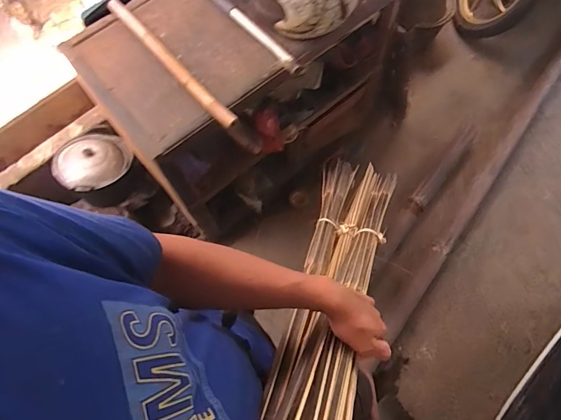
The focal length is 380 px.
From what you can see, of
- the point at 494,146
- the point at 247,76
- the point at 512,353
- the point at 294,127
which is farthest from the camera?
the point at 494,146

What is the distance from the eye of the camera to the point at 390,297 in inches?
58.55

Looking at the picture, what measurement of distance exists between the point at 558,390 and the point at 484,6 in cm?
178.9

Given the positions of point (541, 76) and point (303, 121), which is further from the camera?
point (541, 76)

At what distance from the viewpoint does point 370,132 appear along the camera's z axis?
5.780 feet

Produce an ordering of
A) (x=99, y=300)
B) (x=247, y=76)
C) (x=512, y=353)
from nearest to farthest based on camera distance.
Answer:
(x=99, y=300) → (x=247, y=76) → (x=512, y=353)

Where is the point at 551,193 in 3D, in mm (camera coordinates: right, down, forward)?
(1175, -73, 1640)

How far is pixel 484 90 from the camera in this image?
183.1cm

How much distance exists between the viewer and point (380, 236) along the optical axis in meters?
0.82

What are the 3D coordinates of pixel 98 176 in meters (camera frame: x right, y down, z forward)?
(-0.659, -0.120, 1.372)

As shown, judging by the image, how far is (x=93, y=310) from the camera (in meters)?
0.26

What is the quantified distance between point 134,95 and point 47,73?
38.08 inches

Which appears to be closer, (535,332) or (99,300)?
(99,300)

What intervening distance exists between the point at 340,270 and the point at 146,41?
85.3 cm

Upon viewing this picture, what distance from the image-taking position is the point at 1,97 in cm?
173.1

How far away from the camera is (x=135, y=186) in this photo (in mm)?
1575

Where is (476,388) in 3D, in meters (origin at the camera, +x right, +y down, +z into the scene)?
(0.724, 0.658, 1.397)

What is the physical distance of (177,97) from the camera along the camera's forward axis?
102.5 cm

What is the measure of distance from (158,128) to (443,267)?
3.981 feet

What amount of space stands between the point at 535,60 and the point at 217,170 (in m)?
1.77

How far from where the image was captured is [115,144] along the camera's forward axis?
1483mm

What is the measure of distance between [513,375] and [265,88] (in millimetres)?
1371
